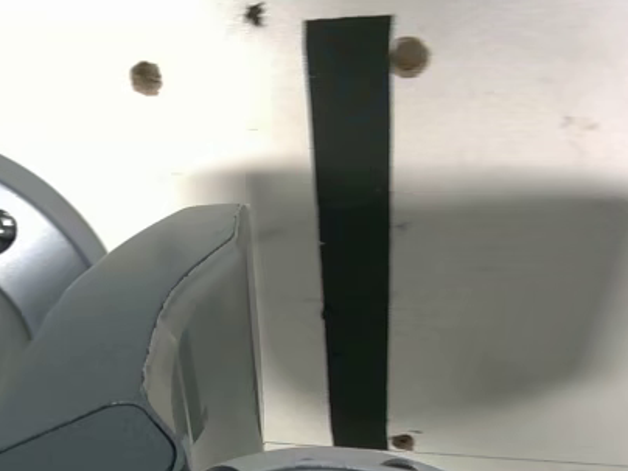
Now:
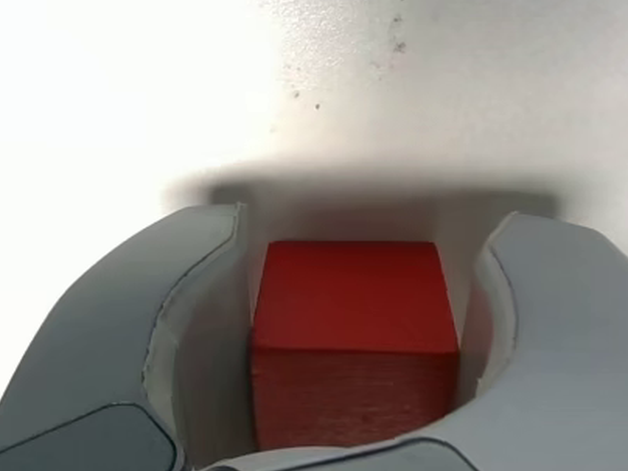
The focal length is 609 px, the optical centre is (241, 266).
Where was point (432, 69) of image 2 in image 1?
out of view
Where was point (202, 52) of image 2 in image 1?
out of view
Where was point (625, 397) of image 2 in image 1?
out of view
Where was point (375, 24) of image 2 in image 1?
out of view
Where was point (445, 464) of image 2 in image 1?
on the gripper
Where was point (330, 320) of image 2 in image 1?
out of view
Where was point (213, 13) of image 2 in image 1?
out of view
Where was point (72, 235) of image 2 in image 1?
out of view
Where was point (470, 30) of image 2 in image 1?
out of view
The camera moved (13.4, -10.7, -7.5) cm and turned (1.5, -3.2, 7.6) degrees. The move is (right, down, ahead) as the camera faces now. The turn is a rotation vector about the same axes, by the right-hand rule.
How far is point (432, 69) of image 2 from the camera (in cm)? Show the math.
In image 1: out of view, so can't triangulate
Estimated depth: about 12.1 cm
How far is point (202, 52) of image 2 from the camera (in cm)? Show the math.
In image 1: out of view, so can't triangulate
Estimated depth: about 12.6 cm
